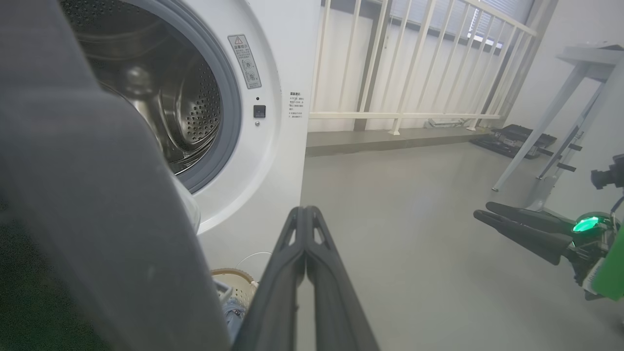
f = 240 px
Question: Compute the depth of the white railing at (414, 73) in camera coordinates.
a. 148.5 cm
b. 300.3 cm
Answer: a

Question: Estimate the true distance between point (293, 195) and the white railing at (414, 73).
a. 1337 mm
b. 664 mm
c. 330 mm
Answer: a

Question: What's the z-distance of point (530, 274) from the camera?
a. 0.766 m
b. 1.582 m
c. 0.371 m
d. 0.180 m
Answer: a

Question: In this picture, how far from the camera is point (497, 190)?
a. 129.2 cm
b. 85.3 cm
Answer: a

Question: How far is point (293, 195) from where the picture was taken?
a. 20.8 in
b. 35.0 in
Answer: a

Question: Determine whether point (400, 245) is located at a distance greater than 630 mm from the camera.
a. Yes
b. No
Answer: a

